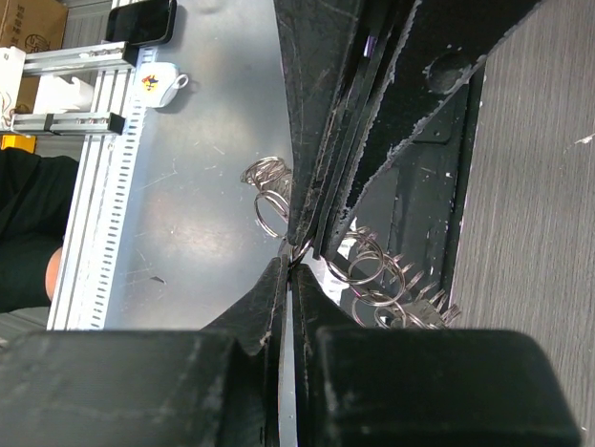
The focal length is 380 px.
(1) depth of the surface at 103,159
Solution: 60.4 cm
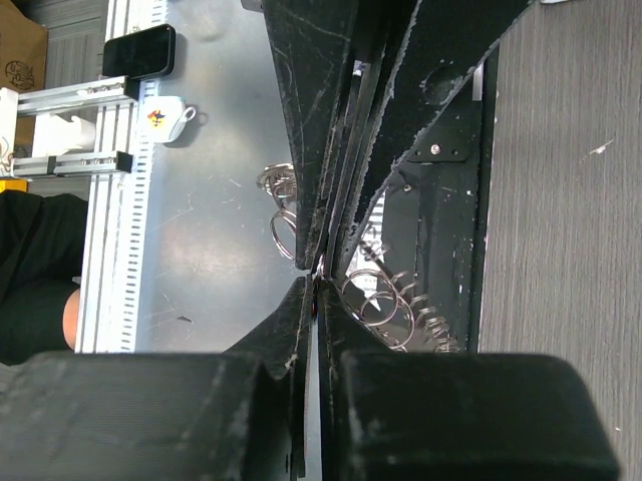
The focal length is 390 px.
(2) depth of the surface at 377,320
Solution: 45.2 cm
